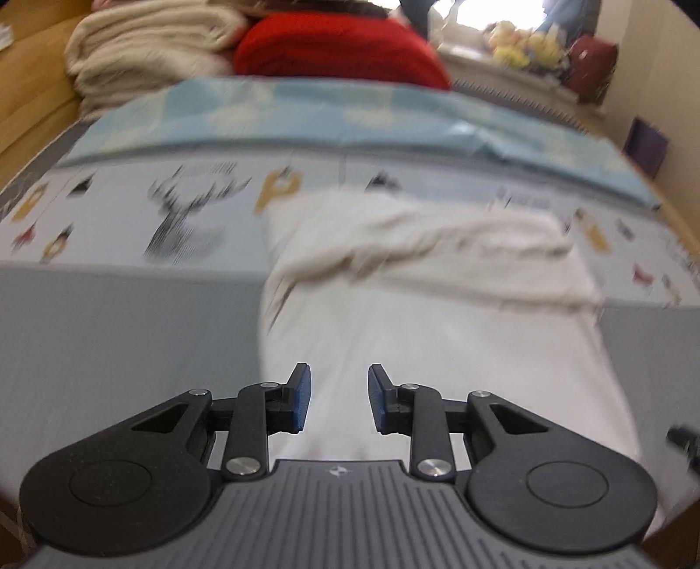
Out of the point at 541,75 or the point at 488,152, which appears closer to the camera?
the point at 488,152

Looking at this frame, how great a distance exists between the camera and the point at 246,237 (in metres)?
0.429

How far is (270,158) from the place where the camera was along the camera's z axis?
57.2 centimetres

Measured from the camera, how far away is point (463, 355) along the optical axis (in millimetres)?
328

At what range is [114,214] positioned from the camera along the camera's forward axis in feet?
1.481

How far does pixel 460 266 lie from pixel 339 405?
0.771 ft

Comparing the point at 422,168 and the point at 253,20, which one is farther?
the point at 253,20

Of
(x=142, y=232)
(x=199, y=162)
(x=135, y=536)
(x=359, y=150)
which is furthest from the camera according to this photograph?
(x=359, y=150)

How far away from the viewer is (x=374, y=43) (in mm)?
615

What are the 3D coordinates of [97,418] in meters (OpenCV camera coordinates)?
(-0.255, 0.131, 0.252)

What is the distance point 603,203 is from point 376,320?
2.453ft

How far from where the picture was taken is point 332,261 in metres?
0.368

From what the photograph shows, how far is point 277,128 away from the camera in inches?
24.63

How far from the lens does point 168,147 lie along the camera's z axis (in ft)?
1.962

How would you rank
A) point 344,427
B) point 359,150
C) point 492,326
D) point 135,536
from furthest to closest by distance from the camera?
point 359,150 → point 492,326 → point 344,427 → point 135,536

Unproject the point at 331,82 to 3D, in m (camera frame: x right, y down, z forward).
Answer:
(-0.023, -0.524, 0.690)

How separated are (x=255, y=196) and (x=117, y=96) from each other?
0.720m

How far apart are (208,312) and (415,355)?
23.3 cm

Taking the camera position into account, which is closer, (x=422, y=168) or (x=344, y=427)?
(x=344, y=427)

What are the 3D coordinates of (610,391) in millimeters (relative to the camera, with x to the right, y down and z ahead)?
(340, 124, 293)

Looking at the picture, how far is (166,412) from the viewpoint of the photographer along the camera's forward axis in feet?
0.261

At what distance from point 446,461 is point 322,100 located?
32.34 inches

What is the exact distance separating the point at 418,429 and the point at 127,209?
574 mm
